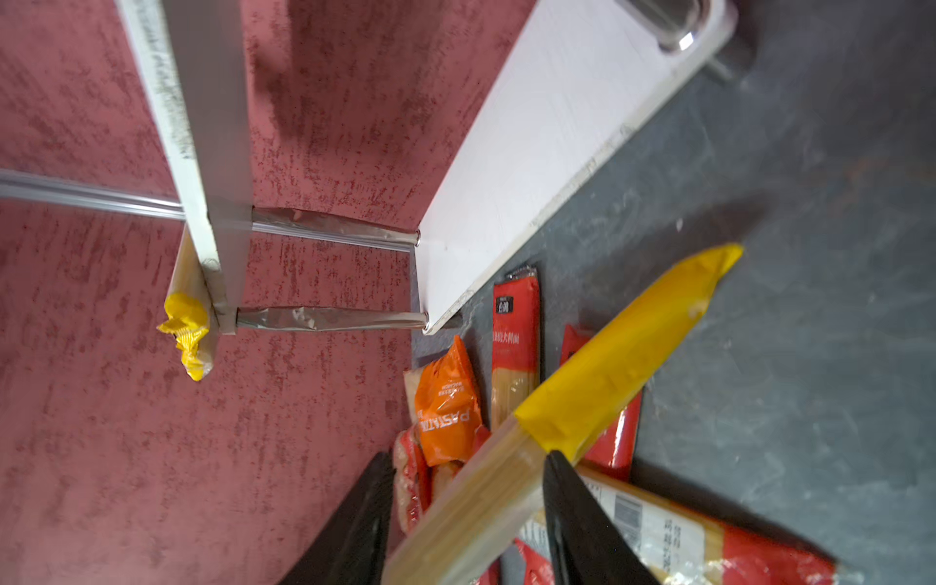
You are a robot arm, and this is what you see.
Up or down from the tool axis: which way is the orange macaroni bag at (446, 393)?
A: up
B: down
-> B
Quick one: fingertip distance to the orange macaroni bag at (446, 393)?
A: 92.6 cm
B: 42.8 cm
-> B
